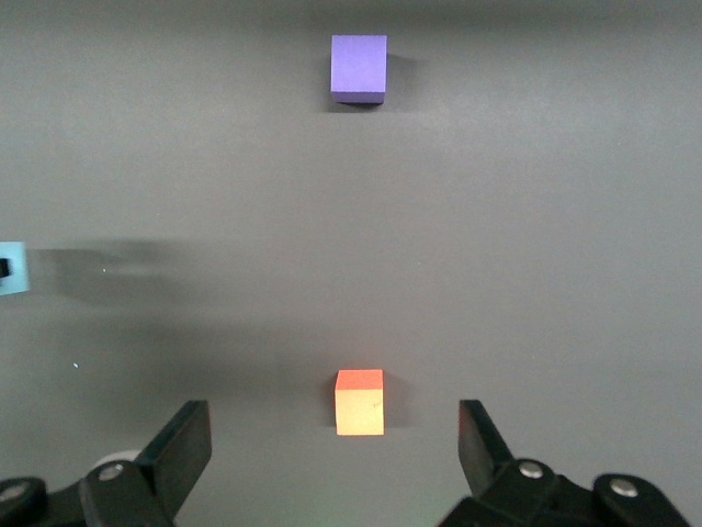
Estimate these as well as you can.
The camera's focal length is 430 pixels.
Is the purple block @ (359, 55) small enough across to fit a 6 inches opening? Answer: Yes.
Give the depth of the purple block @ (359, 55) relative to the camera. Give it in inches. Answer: 18.6
